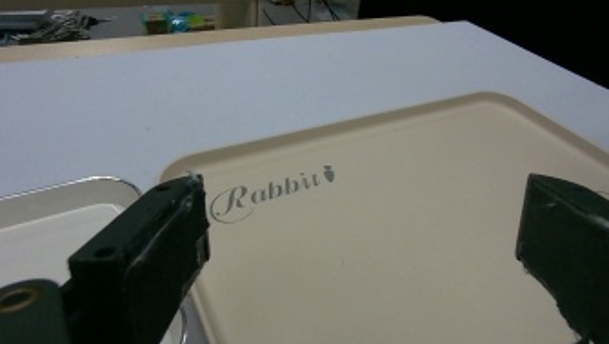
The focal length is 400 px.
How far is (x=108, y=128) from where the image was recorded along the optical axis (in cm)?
34.6

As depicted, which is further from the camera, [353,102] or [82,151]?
[353,102]

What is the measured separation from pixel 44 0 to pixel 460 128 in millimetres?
1217

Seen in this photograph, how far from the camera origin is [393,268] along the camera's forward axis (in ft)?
0.834

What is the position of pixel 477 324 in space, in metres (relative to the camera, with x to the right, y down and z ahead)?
(0.102, 0.090, 0.226)

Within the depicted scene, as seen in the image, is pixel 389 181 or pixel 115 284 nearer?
pixel 115 284

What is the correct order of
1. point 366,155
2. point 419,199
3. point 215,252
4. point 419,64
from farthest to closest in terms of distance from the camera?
point 419,64, point 366,155, point 419,199, point 215,252

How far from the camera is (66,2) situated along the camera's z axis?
3.794ft

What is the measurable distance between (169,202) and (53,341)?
35 millimetres

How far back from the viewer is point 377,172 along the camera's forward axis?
33.3 cm

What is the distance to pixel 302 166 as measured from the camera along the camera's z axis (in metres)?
0.327

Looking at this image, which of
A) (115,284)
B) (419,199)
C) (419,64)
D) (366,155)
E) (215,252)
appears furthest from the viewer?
(419,64)

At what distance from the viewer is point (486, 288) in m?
0.246

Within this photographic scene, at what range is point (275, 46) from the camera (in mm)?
522

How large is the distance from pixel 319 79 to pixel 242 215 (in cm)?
23.6

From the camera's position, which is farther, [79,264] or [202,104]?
[202,104]

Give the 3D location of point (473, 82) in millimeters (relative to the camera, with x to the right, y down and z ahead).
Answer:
(222, -117, 500)

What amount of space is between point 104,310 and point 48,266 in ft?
0.682

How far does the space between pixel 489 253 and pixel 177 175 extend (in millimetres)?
235

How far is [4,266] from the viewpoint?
0.772 feet

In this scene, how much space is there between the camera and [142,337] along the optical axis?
0.231ft

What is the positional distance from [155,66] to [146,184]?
0.199m

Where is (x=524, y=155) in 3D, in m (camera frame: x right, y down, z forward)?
(0.219, -0.016, 0.377)
